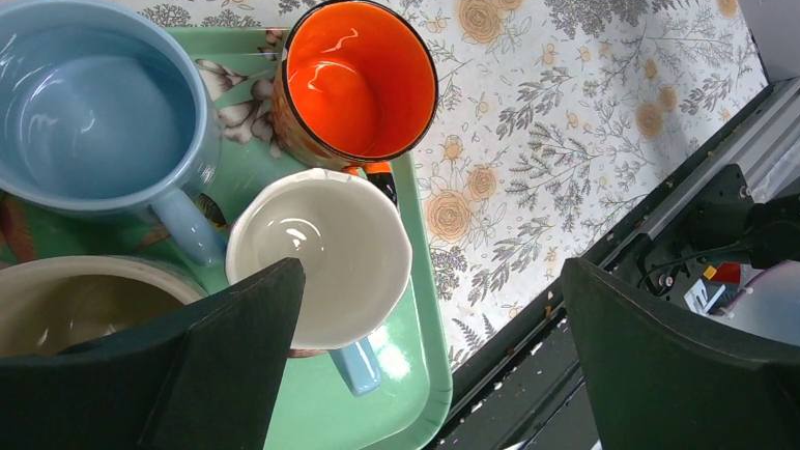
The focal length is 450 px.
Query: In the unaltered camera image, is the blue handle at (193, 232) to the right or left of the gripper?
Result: Left
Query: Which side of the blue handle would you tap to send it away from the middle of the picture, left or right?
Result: Right
